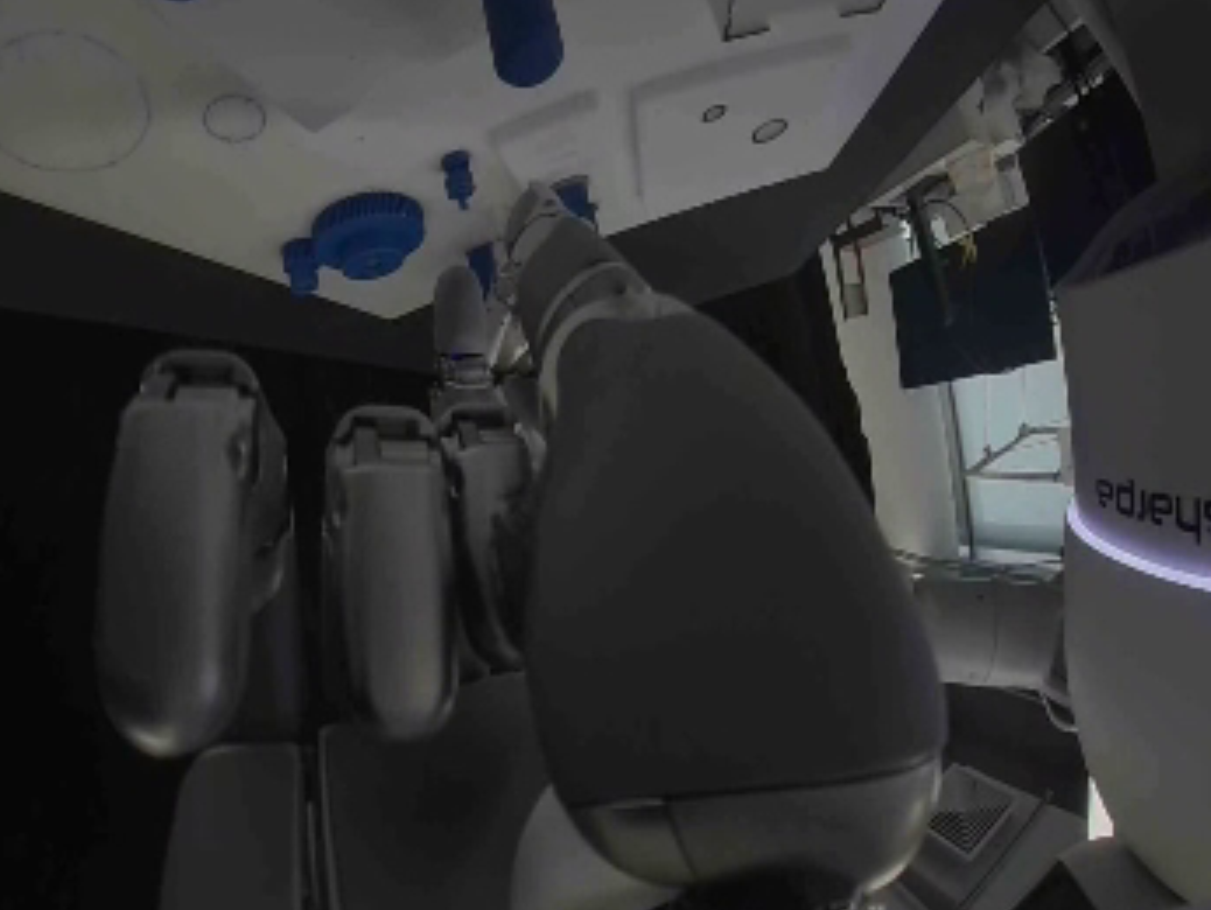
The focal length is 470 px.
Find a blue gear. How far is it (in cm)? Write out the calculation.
Location: (369, 236)
Opposite edges: (367, 194), (367, 278)
Span in pixels = 278 - 194 = 84 px
Actual span ≈ 4.0 cm
Depth = focal length × actual span / span in pixels = 470 × 4.0 / 84 = 22.4 cm
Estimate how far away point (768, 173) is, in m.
0.30
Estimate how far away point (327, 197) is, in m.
0.20
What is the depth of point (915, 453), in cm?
265.5
